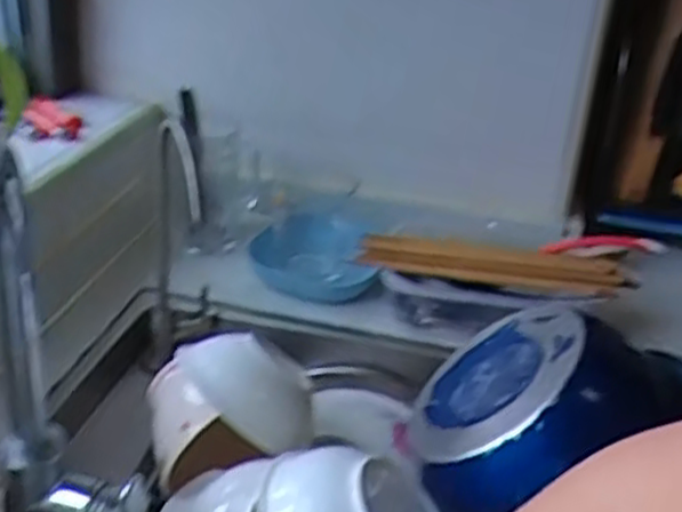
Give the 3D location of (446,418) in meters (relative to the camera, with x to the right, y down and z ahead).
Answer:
(0.077, 0.120, 0.620)

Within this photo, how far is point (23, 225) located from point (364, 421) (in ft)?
1.246

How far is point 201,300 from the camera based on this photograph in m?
0.801

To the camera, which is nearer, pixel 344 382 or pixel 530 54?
pixel 530 54

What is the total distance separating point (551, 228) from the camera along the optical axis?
929mm

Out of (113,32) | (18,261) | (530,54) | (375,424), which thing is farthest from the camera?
(113,32)

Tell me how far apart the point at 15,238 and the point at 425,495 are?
1.098ft

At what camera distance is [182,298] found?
31.81 inches

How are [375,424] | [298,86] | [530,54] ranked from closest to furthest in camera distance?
1. [530,54]
2. [375,424]
3. [298,86]

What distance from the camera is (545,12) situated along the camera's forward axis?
540mm

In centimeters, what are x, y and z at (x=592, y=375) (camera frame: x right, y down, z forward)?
(17.6, 8.4, 59.2)

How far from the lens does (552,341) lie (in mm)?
596

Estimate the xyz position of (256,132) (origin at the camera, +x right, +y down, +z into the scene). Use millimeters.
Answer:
(-93, -136, 918)

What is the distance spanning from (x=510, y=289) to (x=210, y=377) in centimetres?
29.3

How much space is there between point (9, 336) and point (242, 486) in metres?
0.199

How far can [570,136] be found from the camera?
31.47 inches

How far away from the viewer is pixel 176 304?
0.807 m

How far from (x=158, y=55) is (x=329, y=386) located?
405mm

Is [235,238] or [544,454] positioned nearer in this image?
[544,454]

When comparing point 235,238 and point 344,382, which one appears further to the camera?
point 235,238

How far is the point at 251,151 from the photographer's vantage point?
0.909 metres

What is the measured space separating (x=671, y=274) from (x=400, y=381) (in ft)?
1.005

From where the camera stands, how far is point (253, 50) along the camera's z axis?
2.631ft
